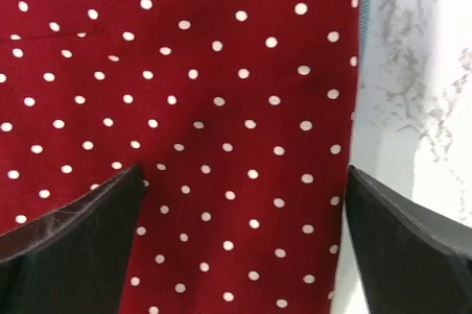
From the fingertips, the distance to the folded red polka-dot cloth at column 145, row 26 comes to 6.3 centimeters.
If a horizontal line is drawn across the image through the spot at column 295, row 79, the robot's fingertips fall below it.
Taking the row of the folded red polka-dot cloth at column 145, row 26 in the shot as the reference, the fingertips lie below it.
